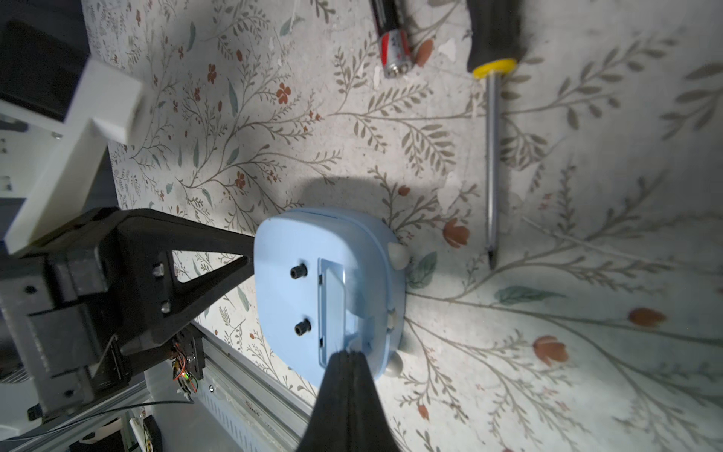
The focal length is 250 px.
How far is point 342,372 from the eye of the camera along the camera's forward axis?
8.1cm

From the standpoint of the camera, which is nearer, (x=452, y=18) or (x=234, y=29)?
(x=452, y=18)

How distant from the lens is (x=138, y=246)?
0.427ft

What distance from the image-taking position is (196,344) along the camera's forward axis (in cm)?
34.5

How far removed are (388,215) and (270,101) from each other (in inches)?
4.77

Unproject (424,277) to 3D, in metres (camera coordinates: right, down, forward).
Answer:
(0.039, 0.028, 0.135)

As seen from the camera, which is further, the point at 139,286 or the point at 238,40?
the point at 238,40

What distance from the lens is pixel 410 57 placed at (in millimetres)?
115

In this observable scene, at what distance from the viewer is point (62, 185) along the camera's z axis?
11.4 cm

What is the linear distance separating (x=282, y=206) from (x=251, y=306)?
4.36 inches

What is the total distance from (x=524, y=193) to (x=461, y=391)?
9.8cm

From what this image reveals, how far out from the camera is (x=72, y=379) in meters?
0.10

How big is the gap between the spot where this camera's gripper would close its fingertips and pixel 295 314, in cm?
4.7

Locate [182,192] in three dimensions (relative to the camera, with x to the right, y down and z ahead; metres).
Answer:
(-0.206, -0.033, 0.311)

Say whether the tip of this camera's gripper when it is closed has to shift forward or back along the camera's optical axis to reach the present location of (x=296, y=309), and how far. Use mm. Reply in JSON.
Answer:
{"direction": "forward", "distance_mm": 36}

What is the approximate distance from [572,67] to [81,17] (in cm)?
79.6

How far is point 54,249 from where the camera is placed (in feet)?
0.33

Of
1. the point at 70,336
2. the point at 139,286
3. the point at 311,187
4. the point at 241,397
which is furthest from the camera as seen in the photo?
the point at 241,397

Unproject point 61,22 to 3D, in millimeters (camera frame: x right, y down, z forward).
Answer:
(-550, -354, 480)

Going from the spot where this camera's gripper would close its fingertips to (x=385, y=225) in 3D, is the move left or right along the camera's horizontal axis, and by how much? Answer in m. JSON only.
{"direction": "right", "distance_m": 0.018}

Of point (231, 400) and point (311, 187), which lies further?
point (231, 400)

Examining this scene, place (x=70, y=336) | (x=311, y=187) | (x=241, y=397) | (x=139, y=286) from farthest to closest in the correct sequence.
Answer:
(x=241, y=397) > (x=311, y=187) > (x=139, y=286) > (x=70, y=336)

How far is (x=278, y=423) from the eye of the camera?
0.843 feet

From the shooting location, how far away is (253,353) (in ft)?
0.86

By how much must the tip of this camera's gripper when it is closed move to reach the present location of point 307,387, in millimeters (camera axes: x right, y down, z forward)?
(-37, 80, 117)

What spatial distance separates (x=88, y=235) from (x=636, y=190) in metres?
0.21
